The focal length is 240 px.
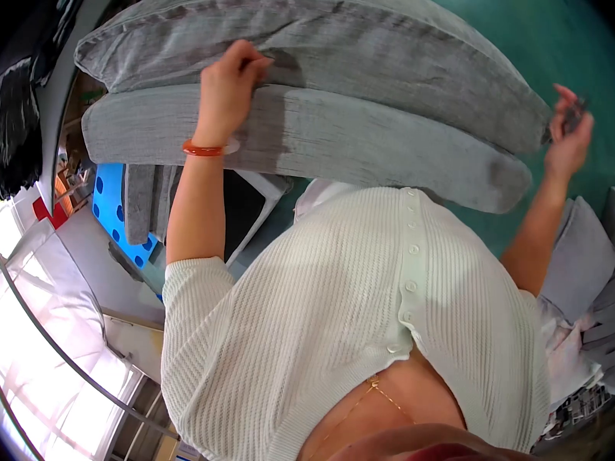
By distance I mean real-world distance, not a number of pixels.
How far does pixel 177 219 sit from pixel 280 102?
0.193m

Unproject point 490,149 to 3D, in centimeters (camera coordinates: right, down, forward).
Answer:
(29.8, -13.8, 28.7)

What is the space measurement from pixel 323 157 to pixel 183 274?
0.235 m

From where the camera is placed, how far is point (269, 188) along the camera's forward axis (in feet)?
3.629

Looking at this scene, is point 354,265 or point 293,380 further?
point 354,265

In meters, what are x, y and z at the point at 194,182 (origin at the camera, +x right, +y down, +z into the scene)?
(-0.131, -0.057, 0.249)

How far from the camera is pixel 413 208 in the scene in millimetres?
260

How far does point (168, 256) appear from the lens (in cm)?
28.4

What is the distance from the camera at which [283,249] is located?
0.769ft

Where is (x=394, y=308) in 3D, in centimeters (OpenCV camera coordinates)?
(7.0, 6.3, 17.6)

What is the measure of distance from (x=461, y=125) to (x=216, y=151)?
0.348 m

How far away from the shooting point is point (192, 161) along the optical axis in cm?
24.4

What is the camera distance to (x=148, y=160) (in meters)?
0.306

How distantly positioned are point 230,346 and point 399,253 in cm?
16.7

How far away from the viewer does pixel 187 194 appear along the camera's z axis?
255 mm

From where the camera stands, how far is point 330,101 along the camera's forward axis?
0.259 metres

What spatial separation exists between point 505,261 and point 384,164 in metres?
0.261

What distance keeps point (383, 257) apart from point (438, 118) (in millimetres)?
244

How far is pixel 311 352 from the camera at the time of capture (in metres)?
0.156
